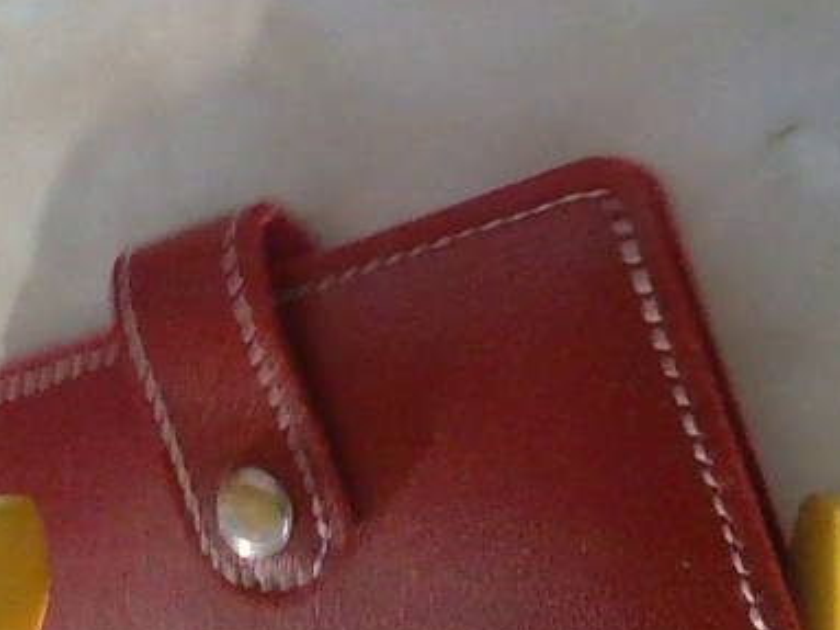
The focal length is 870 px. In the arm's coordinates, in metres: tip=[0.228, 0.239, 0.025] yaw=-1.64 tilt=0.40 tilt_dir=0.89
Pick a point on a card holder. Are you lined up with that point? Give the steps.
Card holder: pixel (477, 490)
Spot straight below the gripper: (430, 518)
Offset right in the picture ≈ 0.005 m
Offset up in the picture ≈ 0.004 m
Picture right, in the arm's axes = (cos(yaw), sin(yaw)) = (cos(-1.64), sin(-1.64)) = (-0.069, -0.998)
Picture up, in the arm's axes = (-sin(yaw), cos(yaw)) = (0.998, -0.069)
Move = offset right × picture right + offset up × picture up = 0.005 × (-0.069, -0.998) + 0.004 × (0.998, -0.069) = (0.004, -0.005) m
New position = tip + move = (0.228, 0.239) + (0.004, -0.005) = (0.232, 0.234) m
Length of the move = √(0.004² + (-0.005)²) = 0.006 m
Lined up (within 0.02 m)? 0.006 < 0.02, so yes
